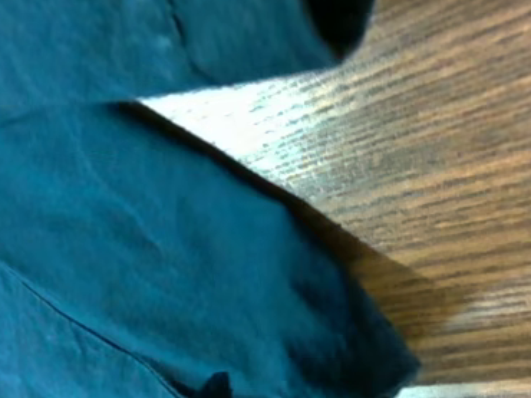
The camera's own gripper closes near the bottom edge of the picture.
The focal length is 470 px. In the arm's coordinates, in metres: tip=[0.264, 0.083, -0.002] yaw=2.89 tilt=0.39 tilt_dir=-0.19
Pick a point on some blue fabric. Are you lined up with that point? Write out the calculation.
Blue fabric: pixel (78, 273)
Where the gripper would land: (304, 382)
Error right in the image ≈ -0.062 m
Error up in the image ≈ 0.011 m
Image right, in the arm's axes = (cos(yaw), sin(yaw)) = (cos(2.89), sin(2.89)) = (-0.969, 0.249)
Image up, in the arm's axes = (-sin(yaw), cos(yaw)) = (-0.249, -0.969)
Move = error right × image right + error up × image up = -0.062 × (-0.969, 0.249) + 0.011 × (-0.249, -0.969) = (0.057, -0.026) m
Target = tip + move = (0.264, 0.083) + (0.057, -0.026) = (0.321, 0.057) m
Length of the move = √(0.057² + (-0.026)²) = 0.063 m
Lined up (within 0.02 m)? 0.063 ≥ 0.02, so no
